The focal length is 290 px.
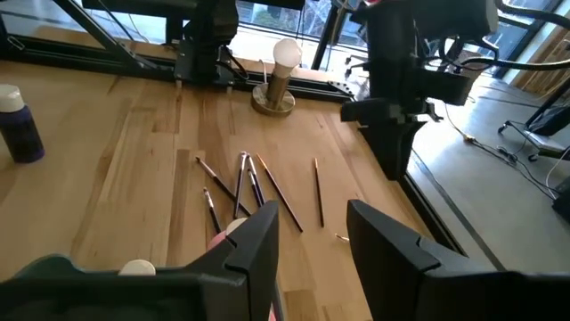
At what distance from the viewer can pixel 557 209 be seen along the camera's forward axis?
2.29m

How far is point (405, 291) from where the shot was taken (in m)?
0.07

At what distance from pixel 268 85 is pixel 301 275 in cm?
40.3

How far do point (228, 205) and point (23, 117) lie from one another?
270 millimetres

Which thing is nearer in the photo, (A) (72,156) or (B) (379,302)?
(B) (379,302)

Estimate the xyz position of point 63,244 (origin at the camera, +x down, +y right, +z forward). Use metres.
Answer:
(0.092, -0.250, 0.314)

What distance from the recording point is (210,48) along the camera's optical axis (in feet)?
1.97

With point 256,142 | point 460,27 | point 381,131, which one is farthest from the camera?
point 256,142

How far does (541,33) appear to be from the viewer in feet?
14.04

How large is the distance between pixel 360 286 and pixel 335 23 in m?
2.46

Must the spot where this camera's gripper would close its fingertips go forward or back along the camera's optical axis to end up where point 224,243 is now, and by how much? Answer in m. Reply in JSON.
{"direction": "back", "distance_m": 0.039}

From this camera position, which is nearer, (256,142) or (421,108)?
(421,108)

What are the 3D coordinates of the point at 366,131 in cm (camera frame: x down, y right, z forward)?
(-3.4, 8.9, 34.4)

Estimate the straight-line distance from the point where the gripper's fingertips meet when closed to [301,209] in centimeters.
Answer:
34.0

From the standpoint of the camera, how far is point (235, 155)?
496mm

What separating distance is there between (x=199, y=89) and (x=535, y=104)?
214.94 inches

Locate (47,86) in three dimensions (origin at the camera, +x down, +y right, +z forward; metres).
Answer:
(-0.131, -0.429, 0.503)

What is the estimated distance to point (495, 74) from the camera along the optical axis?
15.754 ft

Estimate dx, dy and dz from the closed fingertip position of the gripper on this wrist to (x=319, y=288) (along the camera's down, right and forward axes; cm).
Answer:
(13.9, 2.4, 24.6)

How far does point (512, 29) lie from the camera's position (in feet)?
14.42

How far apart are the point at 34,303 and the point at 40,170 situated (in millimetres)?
451

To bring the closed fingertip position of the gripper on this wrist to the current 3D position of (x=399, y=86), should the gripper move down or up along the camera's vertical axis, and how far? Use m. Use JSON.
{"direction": "up", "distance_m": 0.101}

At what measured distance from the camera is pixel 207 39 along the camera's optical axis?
57.9 centimetres

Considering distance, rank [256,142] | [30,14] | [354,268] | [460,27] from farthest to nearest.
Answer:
[30,14], [256,142], [354,268], [460,27]

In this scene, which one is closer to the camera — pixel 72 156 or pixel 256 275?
pixel 256 275

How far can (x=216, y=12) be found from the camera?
1.750 ft

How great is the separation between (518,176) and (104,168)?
3.13 m
